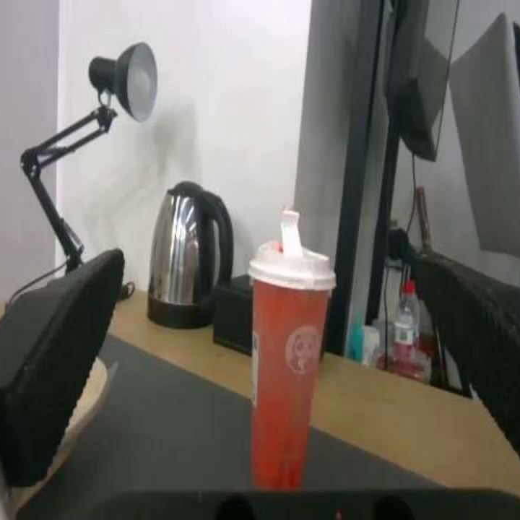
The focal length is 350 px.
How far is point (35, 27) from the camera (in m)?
1.029
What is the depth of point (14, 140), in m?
1.053
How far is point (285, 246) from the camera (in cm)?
36.0
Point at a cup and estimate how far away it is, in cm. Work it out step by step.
Location: (287, 367)
Endpoints: (252, 349), (321, 349)
Apparent span = 321 - 252 = 69 px
Real span: about 6.8 cm
Distance from the camera = focal length * real span / apparent span = 350 * 6.8 / 69 = 34.5 cm
